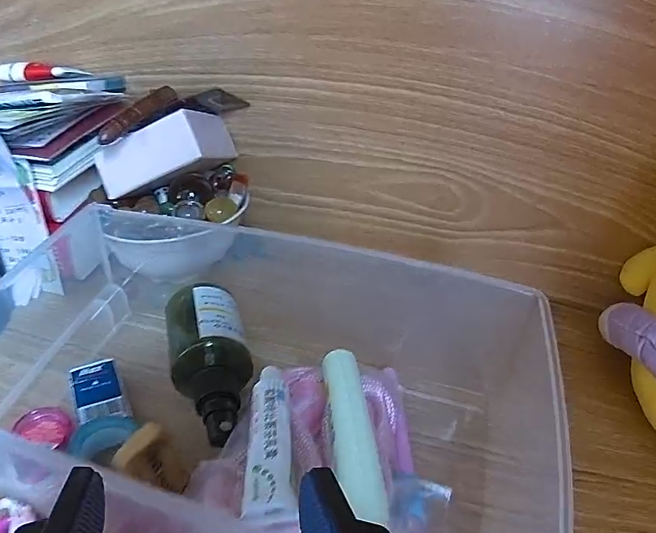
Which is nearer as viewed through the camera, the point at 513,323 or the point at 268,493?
the point at 268,493

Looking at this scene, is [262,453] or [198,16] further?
[198,16]

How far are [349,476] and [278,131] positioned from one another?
0.259 metres

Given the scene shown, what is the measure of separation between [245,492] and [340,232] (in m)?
0.248

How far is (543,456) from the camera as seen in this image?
16.7cm

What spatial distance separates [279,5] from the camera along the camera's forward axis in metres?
0.301

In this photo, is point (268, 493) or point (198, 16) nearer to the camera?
point (268, 493)

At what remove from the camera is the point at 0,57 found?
1.119 feet

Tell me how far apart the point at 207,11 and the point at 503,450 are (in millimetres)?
325

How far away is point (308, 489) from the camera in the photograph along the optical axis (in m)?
0.100

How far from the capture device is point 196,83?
33.9 cm

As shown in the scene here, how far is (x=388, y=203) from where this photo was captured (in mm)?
360

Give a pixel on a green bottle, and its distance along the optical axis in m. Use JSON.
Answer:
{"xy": [207, 339], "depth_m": 0.227}

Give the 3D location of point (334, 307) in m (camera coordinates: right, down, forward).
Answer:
(0.003, 0.022, 0.271)

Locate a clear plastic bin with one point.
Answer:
(551, 469)

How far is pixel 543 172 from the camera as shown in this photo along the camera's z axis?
324 millimetres

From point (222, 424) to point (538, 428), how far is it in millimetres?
136

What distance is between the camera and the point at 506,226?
349 mm

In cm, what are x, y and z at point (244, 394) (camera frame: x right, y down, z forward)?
(-4.0, 6.2, 23.5)

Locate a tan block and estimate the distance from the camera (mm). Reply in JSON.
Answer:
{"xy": [155, 458], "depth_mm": 188}
